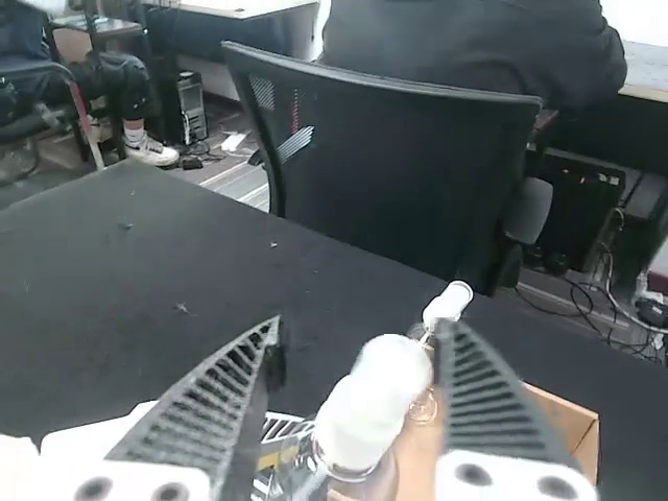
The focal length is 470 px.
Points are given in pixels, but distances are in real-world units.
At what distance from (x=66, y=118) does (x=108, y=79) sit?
246 millimetres

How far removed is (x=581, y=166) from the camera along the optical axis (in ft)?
4.96

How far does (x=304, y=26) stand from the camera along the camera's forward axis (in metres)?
2.16

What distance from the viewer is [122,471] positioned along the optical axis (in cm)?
7.6

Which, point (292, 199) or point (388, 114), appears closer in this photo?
point (388, 114)

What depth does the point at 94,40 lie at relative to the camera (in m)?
1.99

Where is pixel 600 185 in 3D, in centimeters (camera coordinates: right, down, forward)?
(84.4, -18.4, 147.9)

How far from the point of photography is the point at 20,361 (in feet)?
1.44

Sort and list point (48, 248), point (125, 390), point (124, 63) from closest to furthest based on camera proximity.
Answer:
point (125, 390)
point (48, 248)
point (124, 63)

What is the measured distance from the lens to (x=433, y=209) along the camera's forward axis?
0.72 meters

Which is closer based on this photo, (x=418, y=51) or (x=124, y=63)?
(x=418, y=51)

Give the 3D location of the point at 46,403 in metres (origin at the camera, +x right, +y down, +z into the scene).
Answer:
(-0.241, 0.135, 0.405)

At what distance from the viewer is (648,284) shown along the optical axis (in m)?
1.58

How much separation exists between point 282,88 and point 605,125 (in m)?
1.25

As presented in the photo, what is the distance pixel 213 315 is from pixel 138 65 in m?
1.97

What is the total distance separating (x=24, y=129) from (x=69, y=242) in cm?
153.7

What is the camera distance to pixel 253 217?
622mm

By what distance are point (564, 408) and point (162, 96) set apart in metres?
2.33

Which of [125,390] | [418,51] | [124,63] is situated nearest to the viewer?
[125,390]

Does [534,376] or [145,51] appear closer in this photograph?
[534,376]

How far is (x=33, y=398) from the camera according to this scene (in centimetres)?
40.8

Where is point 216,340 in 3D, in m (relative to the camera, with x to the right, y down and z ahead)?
(-0.109, 0.093, 0.461)

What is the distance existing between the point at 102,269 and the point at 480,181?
498mm
